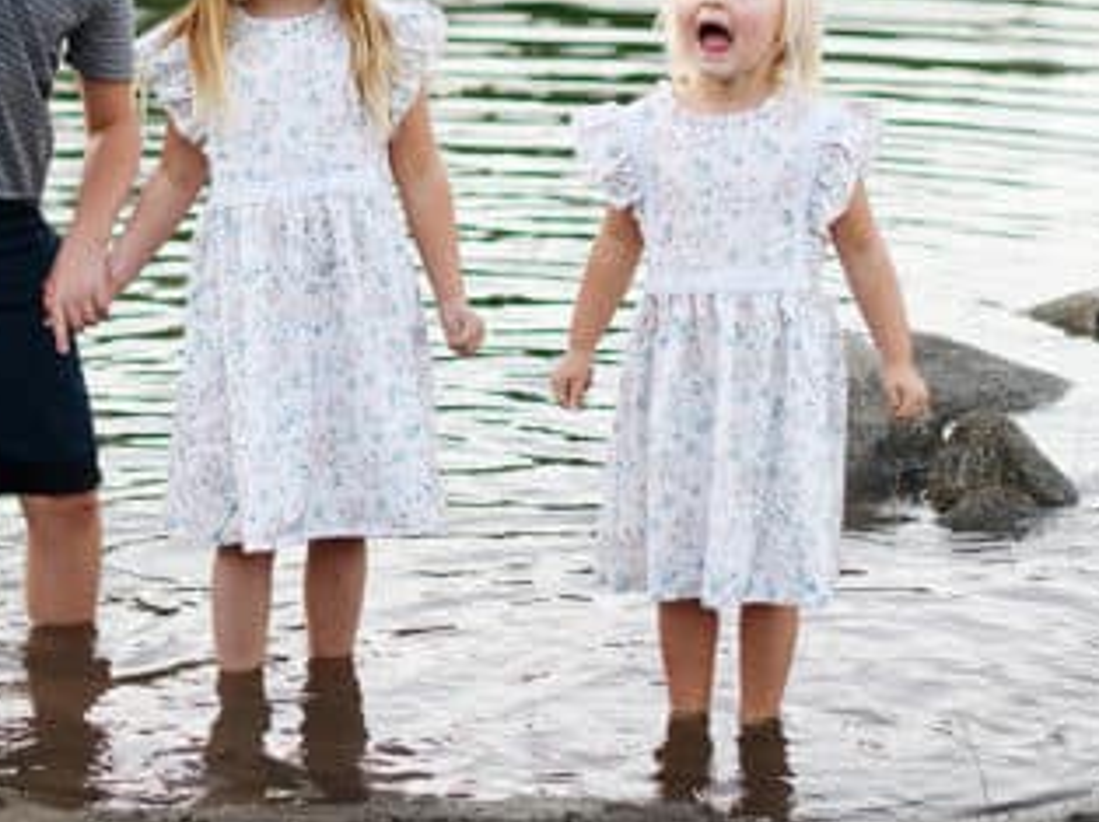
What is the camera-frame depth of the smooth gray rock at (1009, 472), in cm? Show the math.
Edge pixels: (921, 493), (1079, 493)
Actual size across the line of sight ≈ 34.5 cm
Size in pixels = 1079 − 921 = 158 px
Focal length ≈ 3850 px
Depth = focal length × actual size / size in pixels = 3850 × 34.5 / 158 = 840.7 cm
